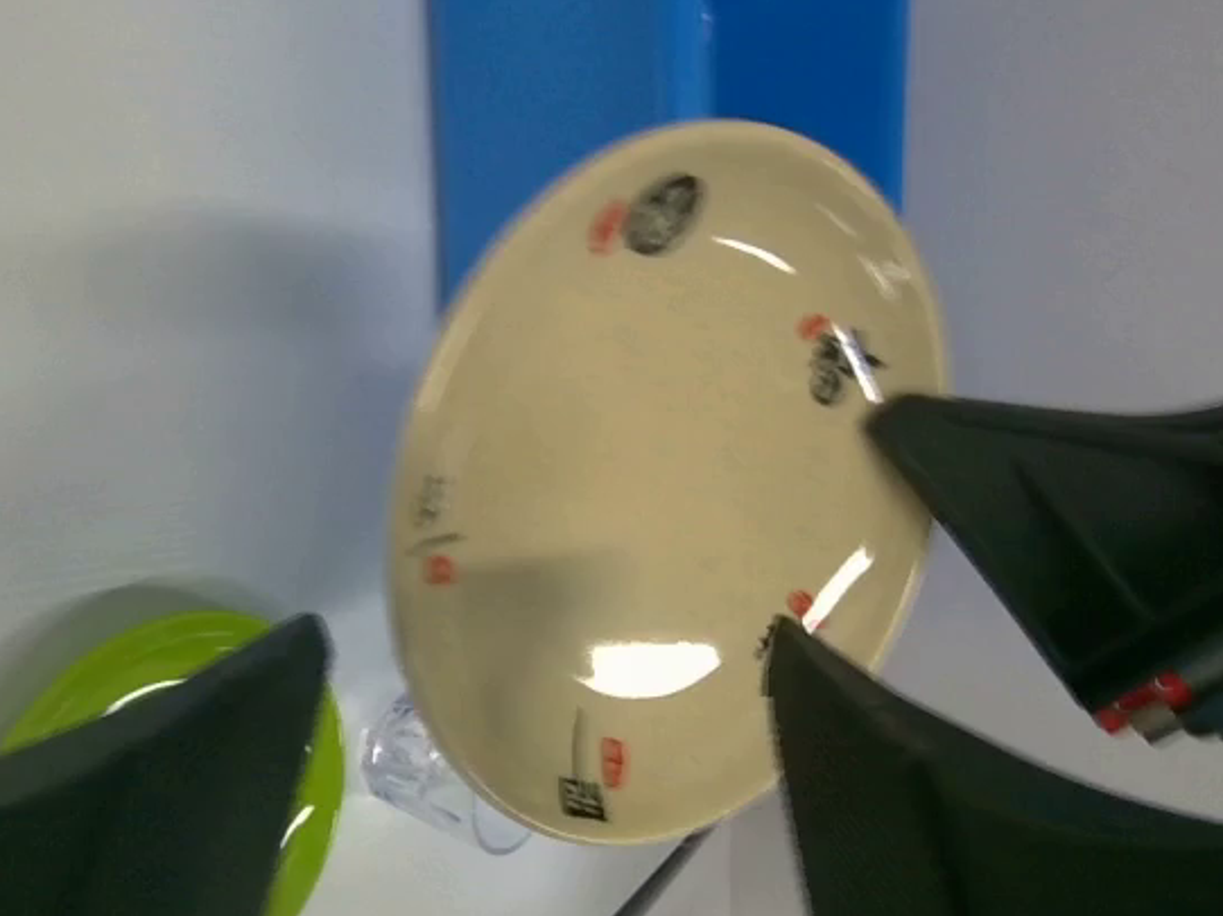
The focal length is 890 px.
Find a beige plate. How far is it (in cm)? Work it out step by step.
Location: (638, 473)
Endpoints: (623, 843), (703, 124)
Size in the image = √((703 − 623)² + (843 − 124)²) = 723 px
Real size ≈ 14.0 cm
Depth = focal length × real size ÷ size in the image = 890 × 14.0 ÷ 723 = 17.2 cm
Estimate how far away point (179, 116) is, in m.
0.308
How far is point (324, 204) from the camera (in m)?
0.366
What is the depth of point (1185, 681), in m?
0.197
